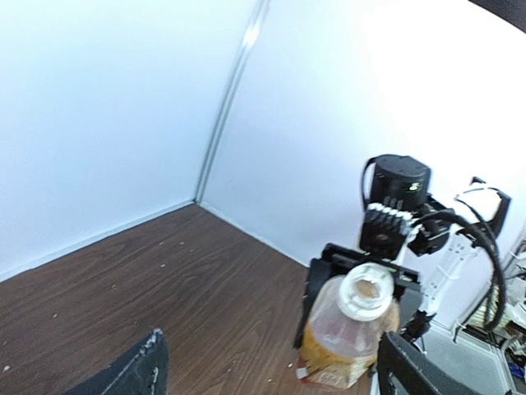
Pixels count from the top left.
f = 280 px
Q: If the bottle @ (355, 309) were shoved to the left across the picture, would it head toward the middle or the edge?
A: the middle
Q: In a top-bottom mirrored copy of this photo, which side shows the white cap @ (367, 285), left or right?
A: right
